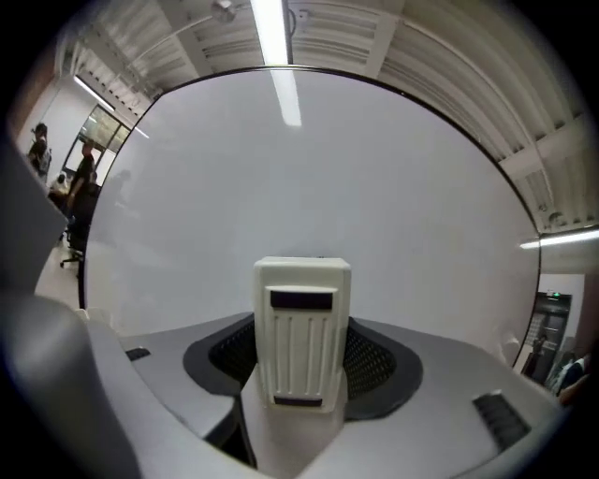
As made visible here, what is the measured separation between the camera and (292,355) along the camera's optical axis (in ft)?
0.24

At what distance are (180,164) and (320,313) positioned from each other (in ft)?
0.74

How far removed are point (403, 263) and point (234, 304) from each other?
15.6 cm

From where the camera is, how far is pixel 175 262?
124mm

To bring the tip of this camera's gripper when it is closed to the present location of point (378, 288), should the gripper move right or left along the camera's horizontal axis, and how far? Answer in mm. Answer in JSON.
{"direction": "right", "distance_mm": 73}

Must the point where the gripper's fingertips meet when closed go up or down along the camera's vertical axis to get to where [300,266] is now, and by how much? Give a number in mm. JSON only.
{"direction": "up", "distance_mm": 38}

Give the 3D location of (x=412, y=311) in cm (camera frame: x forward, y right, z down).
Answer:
(10.3, 10.3, 6.7)

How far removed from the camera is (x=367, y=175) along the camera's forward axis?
0.382ft

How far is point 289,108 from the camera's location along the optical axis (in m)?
0.13

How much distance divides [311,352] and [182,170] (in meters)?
0.23

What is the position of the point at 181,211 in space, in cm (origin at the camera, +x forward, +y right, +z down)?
(12.9, -13.4, -3.1)

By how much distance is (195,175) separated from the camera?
0.13 metres

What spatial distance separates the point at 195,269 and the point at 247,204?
0.09 meters

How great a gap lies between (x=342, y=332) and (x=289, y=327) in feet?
0.11

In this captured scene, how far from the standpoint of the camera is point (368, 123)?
0.12 metres

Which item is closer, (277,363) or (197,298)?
(277,363)

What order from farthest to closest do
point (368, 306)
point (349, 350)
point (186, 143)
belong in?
point (186, 143)
point (368, 306)
point (349, 350)

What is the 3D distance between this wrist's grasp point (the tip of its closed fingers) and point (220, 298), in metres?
0.07

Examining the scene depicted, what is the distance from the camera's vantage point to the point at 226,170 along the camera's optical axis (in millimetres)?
128

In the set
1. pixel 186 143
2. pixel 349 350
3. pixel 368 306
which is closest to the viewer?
pixel 349 350

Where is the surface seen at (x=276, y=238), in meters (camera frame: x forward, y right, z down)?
(0.118, -0.021, -0.001)

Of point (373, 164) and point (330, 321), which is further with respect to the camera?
point (373, 164)

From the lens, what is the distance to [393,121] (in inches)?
4.71

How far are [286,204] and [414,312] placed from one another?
15.5 cm

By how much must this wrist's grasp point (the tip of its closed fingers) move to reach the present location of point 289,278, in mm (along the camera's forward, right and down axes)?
(-29, 1, -31)

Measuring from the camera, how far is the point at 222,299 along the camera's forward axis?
0.383ft
